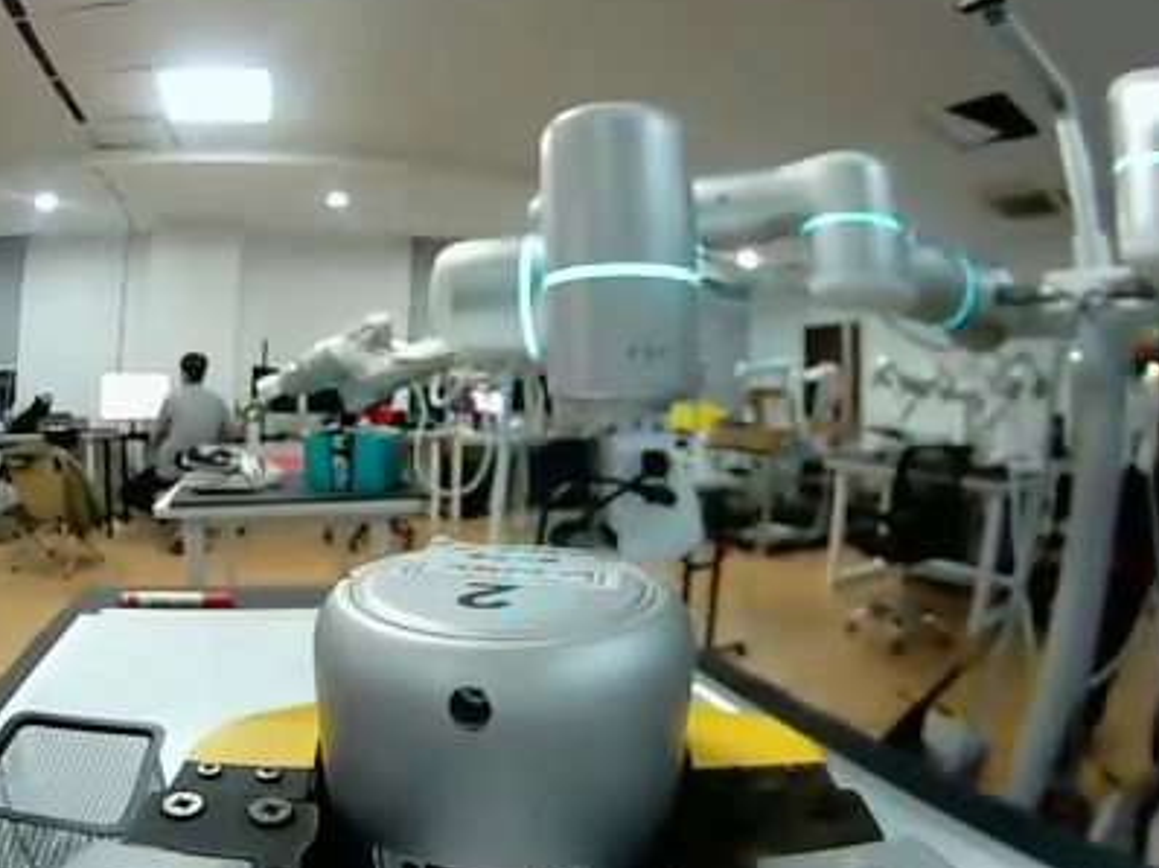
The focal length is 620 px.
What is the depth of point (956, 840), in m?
0.23
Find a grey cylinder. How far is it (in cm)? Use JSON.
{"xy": [612, 167], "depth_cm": 33.3}
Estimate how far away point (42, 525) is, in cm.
302.4
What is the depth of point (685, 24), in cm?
210.8
